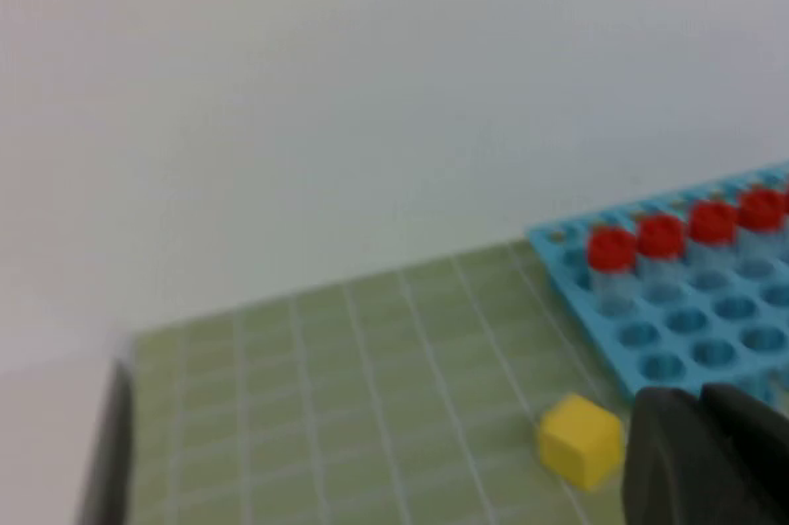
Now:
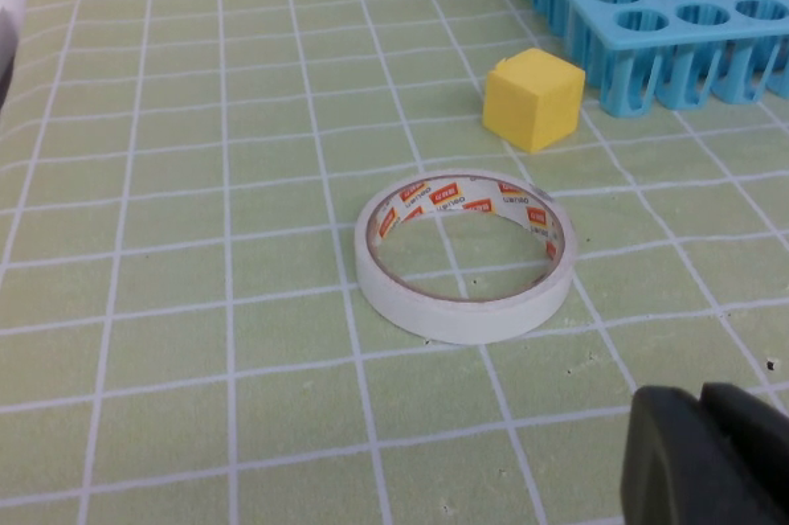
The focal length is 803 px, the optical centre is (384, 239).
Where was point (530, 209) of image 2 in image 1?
out of view
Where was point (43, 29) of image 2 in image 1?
[154, 393]
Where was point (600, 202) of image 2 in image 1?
out of view
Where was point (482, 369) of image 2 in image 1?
out of view
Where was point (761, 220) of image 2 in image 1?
out of view
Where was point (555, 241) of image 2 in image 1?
out of view
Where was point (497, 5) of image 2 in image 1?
[533, 311]
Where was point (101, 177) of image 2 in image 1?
out of view
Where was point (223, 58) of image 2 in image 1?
[308, 407]
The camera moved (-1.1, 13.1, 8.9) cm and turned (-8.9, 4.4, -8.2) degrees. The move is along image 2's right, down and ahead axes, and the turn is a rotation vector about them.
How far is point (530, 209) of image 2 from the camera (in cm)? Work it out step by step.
Match in image 1: out of view, so can't triangulate
Depth ~ 36.2 cm
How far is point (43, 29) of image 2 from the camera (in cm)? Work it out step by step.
Match in image 1: (154, 393)
Lens distortion: small
With the camera's turn undone = (154, 393) rotated by (8.9, -4.4, 8.2) degrees = (78, 230)
Shift in y = 230 - 29 = 201 px
Pixels from centre = 230 - 239 = -9 px
Depth = (focal length * move down - pixels from centre * move ahead) / shift = (803 * 13.1 - (-9) * 8.9) / 201 = (10519.3 - (-80.1)) / 201 = 10599.4 / 201 = 52.7 cm
